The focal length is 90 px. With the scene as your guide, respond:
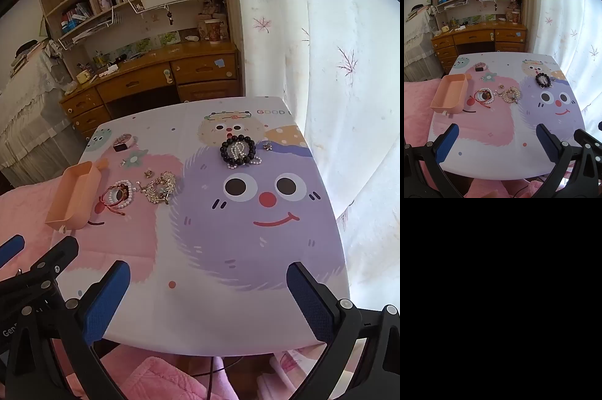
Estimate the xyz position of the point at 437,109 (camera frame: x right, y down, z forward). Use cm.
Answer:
(-25.7, 4.4, 29.8)

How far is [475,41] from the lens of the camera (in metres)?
0.927

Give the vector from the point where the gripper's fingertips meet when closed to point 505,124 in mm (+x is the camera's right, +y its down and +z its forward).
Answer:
(17, 59, 184)

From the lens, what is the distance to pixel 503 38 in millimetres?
904

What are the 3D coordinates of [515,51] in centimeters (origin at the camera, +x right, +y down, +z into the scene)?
(16.3, -59.3, 104.8)

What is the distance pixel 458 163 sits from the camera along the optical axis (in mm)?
229

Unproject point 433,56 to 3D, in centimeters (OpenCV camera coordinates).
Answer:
(-105.9, -65.4, 102.7)

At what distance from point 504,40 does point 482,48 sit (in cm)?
32.4

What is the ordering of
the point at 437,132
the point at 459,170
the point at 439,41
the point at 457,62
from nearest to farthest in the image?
1. the point at 459,170
2. the point at 437,132
3. the point at 457,62
4. the point at 439,41

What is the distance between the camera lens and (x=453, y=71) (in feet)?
1.529

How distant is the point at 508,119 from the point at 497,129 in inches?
1.95

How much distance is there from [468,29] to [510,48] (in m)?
0.563

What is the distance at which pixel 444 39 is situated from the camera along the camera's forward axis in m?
0.827

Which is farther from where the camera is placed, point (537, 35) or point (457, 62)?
point (537, 35)

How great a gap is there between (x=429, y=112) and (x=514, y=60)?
2.209 feet

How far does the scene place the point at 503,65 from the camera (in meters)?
0.489

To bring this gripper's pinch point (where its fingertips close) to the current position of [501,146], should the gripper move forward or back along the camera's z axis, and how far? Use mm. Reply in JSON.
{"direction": "forward", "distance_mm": 142}

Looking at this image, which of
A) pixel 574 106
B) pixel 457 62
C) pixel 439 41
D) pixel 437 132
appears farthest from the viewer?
pixel 439 41

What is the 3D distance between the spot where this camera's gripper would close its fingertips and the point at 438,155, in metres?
0.093

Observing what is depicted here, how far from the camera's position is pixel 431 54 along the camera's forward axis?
953 mm

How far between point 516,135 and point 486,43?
1.102 meters

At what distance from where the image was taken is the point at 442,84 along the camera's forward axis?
0.369m

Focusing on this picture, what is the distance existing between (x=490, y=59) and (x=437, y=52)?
3.465 feet

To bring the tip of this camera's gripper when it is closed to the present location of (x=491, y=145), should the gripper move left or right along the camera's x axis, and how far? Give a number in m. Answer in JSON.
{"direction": "left", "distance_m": 0.030}

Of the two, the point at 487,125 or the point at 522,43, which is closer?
the point at 487,125

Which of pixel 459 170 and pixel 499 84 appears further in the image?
pixel 499 84

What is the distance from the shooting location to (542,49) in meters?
0.638
